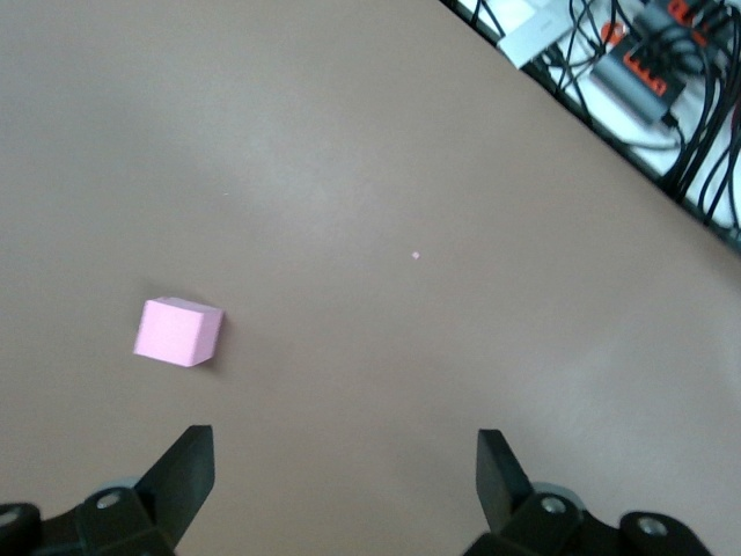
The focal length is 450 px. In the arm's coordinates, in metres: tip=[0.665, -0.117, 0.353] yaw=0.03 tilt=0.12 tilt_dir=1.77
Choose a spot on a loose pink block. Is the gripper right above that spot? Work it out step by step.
Loose pink block: pixel (176, 333)
Going straight down, the gripper lands at: (373, 346)
Offset right in the image ≈ -0.206 m
Offset up in the image ≈ 0.024 m
Image right, in the arm's axes = (cos(yaw), sin(yaw)) = (cos(0.03), sin(0.03)) = (1.000, 0.030)
Image up, in the arm's axes = (-sin(yaw), cos(yaw)) = (-0.030, 1.000)
Move = offset right · image right + offset up · image up = -0.206 · (1.000, 0.030) + 0.024 · (-0.030, 1.000) = (-0.207, 0.018) m
New position = tip + move = (0.665, -0.117) + (-0.207, 0.018) = (0.458, -0.099) m
Length of the move = √((-0.207)² + 0.018²) = 0.208 m
Lined up (within 0.02 m)? 0.208 ≥ 0.02, so no
